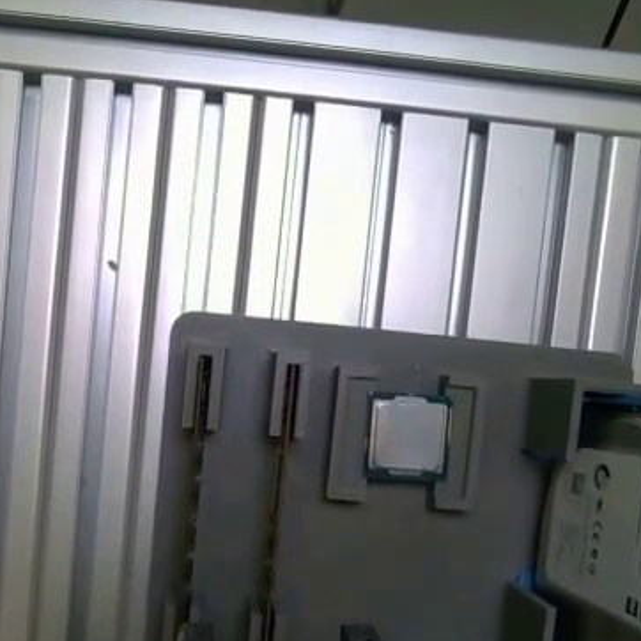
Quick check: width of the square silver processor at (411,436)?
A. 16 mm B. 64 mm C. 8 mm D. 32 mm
D
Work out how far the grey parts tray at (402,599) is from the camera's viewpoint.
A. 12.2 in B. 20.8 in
A
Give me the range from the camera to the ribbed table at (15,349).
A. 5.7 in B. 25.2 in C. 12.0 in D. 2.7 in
C
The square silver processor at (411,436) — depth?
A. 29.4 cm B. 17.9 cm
A
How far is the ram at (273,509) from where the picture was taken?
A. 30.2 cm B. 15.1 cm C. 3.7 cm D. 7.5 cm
A
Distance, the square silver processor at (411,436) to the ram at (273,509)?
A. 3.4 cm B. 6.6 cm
B
